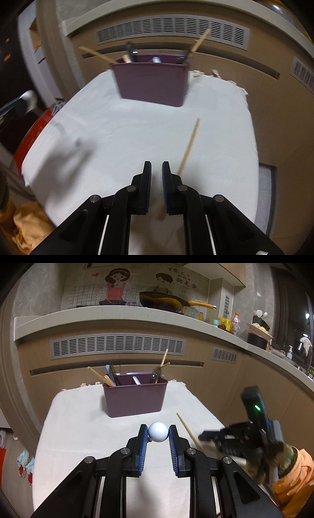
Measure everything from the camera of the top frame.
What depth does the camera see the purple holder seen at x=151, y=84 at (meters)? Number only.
0.251
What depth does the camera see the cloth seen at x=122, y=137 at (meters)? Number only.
0.231
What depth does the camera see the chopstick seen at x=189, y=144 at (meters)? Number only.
0.210
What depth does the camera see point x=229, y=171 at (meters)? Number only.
0.170
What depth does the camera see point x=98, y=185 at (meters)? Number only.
0.172
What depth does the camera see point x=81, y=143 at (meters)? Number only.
0.229
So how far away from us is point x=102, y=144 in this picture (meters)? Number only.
0.223
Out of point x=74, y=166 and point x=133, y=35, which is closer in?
point x=74, y=166
